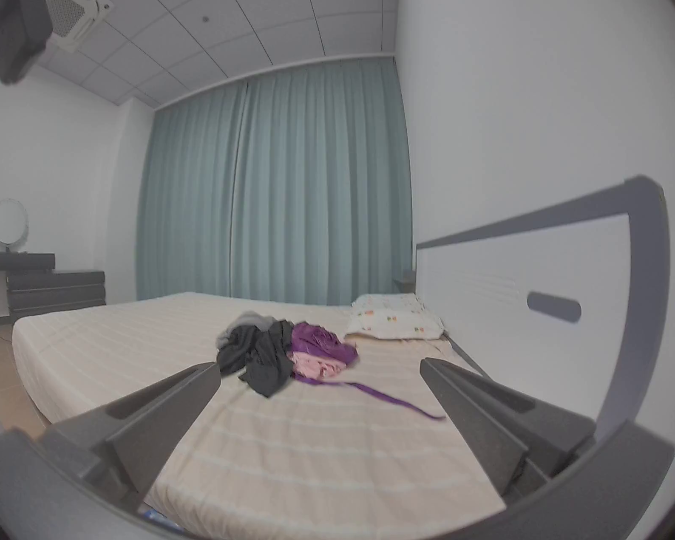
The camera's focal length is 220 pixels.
**What's the camera depth reading for the point at 438,77, in feet? Number only.**
2.7

**What is the direct line distance between the point at 438,77 and the point at 178,176, in feet? Number only.**
9.0

**How far does the point at 275,97 lie from the point of view of this shot, in feet? Number only.**
6.2

**camera to the point at 175,174 longer than camera to the point at 421,183? Yes or no?**
yes

